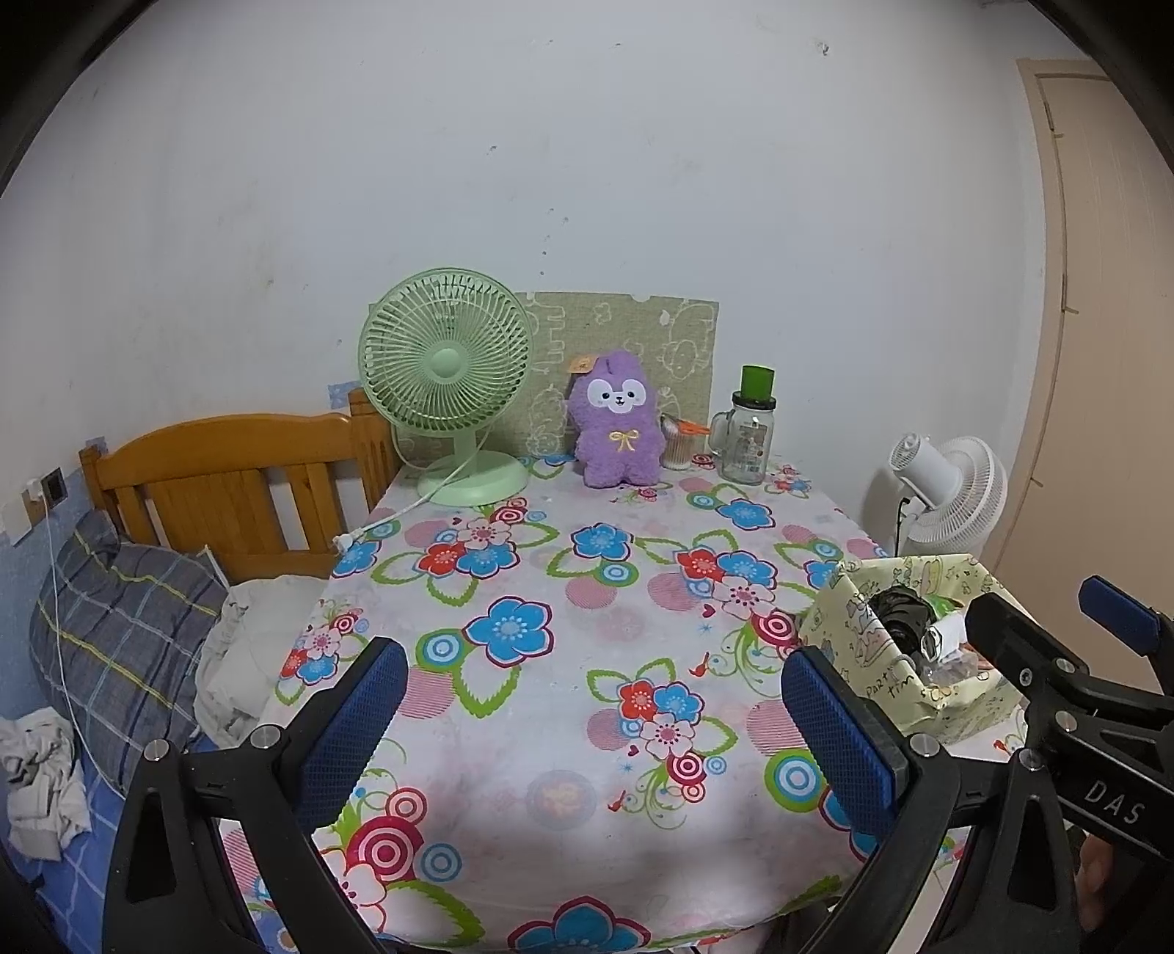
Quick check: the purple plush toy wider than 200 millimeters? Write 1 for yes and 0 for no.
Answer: 0
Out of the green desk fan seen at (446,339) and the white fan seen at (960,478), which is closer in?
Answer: green desk fan
